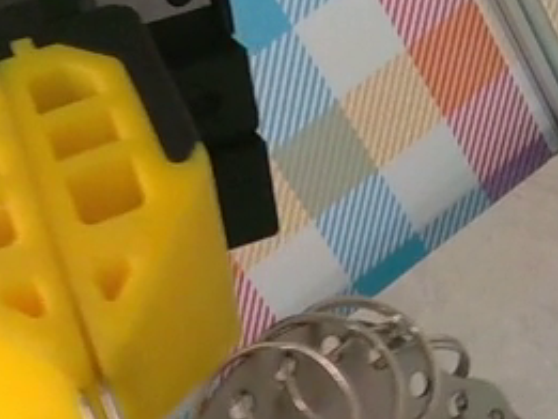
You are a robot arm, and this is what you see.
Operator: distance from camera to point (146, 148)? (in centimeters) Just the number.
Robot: 12.2
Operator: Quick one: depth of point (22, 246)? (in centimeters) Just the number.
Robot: 11.0
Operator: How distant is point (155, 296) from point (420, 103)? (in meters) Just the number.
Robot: 0.809
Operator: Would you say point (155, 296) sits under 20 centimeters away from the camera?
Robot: Yes.
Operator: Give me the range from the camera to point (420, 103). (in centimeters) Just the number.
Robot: 89.2
